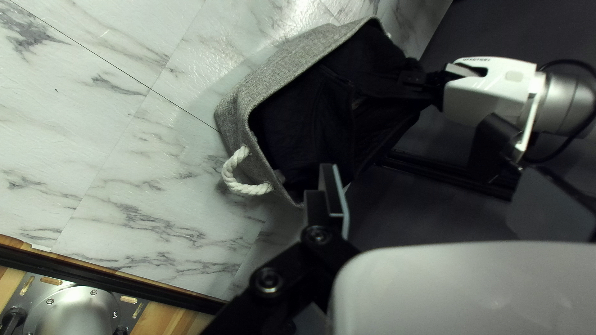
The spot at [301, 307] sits 105 mm from the camera.
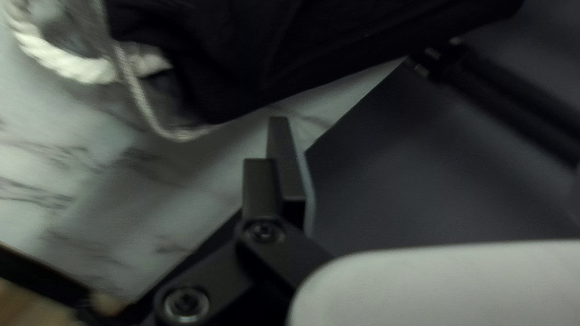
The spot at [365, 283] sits 78 mm from the camera.
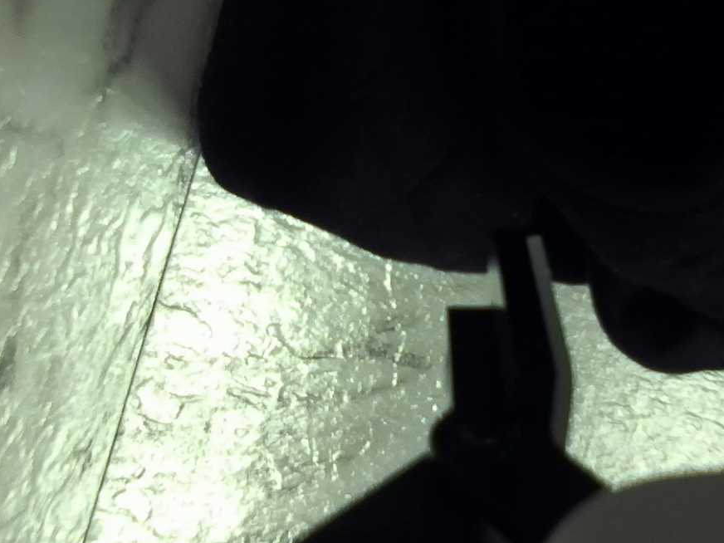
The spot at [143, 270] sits 213 mm from the camera.
